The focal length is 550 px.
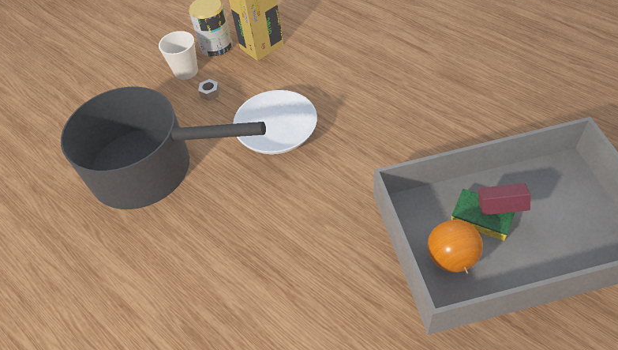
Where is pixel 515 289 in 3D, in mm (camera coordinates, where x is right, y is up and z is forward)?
(283, -157, 751)

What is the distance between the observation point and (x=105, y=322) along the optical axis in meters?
0.851

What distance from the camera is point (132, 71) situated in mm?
1211

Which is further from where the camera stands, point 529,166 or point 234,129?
point 529,166

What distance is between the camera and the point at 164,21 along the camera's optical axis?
131.2 centimetres

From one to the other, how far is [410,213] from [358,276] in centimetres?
14.7

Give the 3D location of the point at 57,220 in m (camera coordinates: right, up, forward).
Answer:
(-0.454, -0.083, 0.979)

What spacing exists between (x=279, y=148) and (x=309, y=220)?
0.560 feet

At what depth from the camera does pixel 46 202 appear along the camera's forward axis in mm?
1006

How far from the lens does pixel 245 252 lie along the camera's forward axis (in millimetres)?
907

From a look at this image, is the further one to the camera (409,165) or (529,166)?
(529,166)

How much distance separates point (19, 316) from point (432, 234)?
2.195 ft

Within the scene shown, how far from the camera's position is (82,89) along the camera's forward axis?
1189 mm

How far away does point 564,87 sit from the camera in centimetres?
107.4

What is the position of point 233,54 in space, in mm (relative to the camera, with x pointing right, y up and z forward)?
(-169, 267, 1217)

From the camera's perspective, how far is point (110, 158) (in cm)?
105.4

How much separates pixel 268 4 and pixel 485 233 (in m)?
0.625

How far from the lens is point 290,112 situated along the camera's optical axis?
42.55 inches

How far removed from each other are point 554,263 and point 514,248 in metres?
0.062

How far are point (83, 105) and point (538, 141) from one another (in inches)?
31.79
